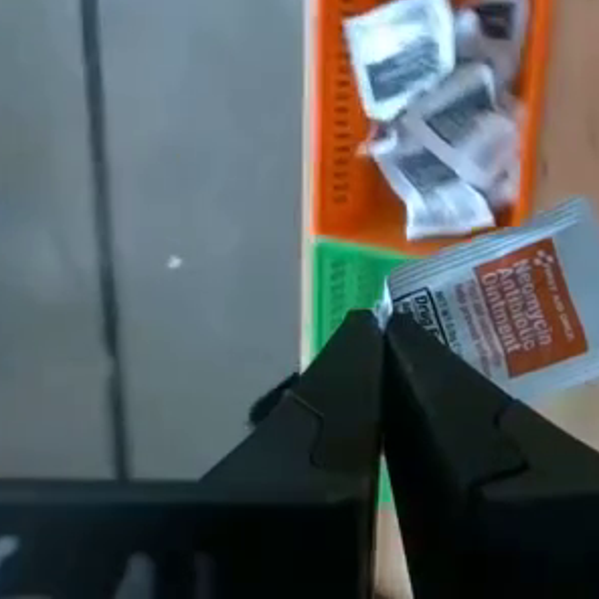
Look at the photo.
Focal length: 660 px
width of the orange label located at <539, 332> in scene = 14 millimeters
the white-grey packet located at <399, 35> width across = 48 millimeters
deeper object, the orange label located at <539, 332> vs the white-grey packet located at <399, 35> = The white-grey packet
